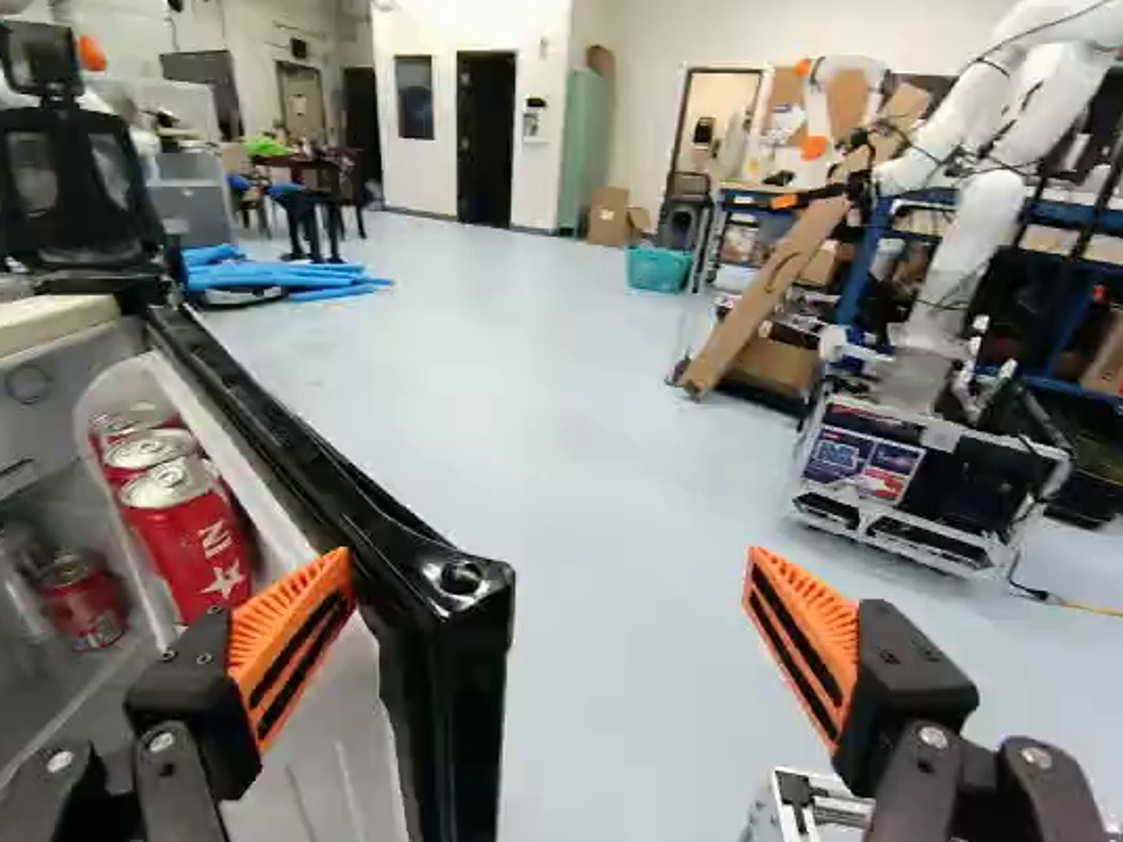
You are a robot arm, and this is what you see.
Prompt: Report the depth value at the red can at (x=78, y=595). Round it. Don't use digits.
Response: Twenty-one inches

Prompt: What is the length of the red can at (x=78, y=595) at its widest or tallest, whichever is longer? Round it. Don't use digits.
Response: Four inches

